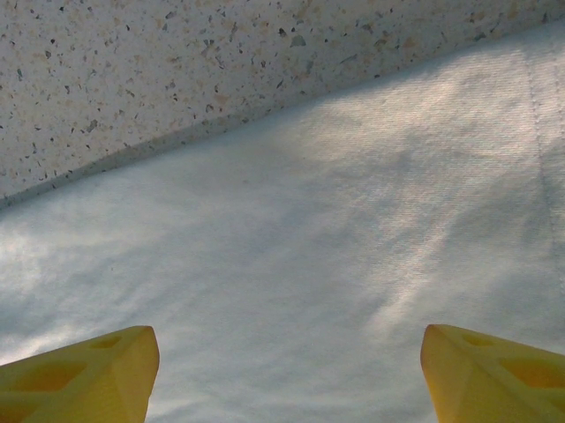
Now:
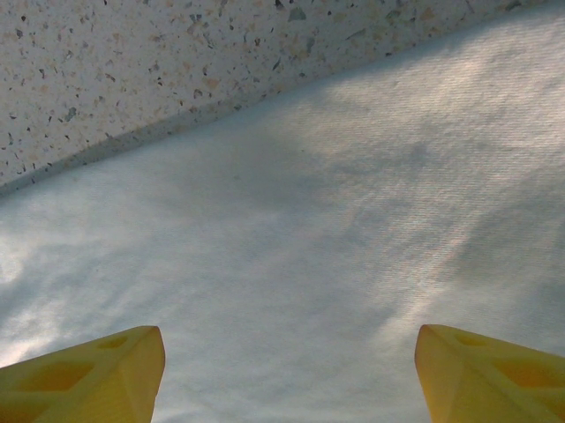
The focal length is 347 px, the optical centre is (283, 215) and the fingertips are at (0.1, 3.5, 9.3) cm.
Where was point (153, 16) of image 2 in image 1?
[170, 40]
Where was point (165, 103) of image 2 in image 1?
[180, 116]
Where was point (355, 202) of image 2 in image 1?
[350, 203]
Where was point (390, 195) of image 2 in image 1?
[380, 196]
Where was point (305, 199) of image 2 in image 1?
[305, 201]
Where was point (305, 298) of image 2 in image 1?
[305, 290]
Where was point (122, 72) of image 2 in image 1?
[141, 89]
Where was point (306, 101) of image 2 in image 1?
[307, 116]
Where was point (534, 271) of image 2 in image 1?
[505, 263]
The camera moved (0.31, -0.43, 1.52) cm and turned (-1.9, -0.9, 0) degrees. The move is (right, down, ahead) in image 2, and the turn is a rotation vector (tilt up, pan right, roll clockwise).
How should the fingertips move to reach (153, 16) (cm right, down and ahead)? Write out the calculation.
Same point in image 1: (170, 40)
Lens distortion: small
With the camera's turn undone = (170, 40) rotated by (1.9, 0.9, 0) degrees = (174, 26)
Shift in x = 174 - 153 = 21 px
Pixels from centre = 174 - 283 = -109 px
Depth = (focal length * move right - pixels from centre * move ahead) / shift = (347 * 0.31 - (-109) * 1.52) / 21 = (107.57 - (-165.68)) / 21 = 273.25 / 21 = 13.0 cm
Right of the camera ~ -5.0 cm
Down from the camera ~ -7.6 cm
Offset = (right, down, depth) - fingertips = (-5.0, -7.6, 13.0) - (0.1, 3.5, 9.3) = (-5.1, -11.1, 3.7) cm
Between the fingers? no
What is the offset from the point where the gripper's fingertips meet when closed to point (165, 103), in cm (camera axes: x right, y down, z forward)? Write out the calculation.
Same point in image 1: (180, 116)
Lens distortion: small
With the camera's turn undone = (180, 116) rotated by (1.9, 0.9, 0) degrees = (185, 104)
Shift in x = 185 - 165 = 20 px
Pixels from centre = 185 - 283 = -98 px
Depth = (focal length * move right - pixels from centre * move ahead) / shift = (347 * 0.31 - (-98) * 1.52) / 20 = (107.57 - (-148.96)) / 20 = 256.53 / 20 = 12.8 cm
Right of the camera = (x - centre x) * depth / focal length = (165 - 283) * 12.8 / 347 = -4.4 cm
Down from the camera = (y - centre y) * depth / focal length = (103 - 215) * 12.8 / 347 = -4.1 cm
Offset = (right, down, depth) - fingertips = (-4.4, -4.1, 12.8) - (0.1, 3.5, 9.3) = (-4.5, -7.6, 3.5) cm
Between the fingers? no
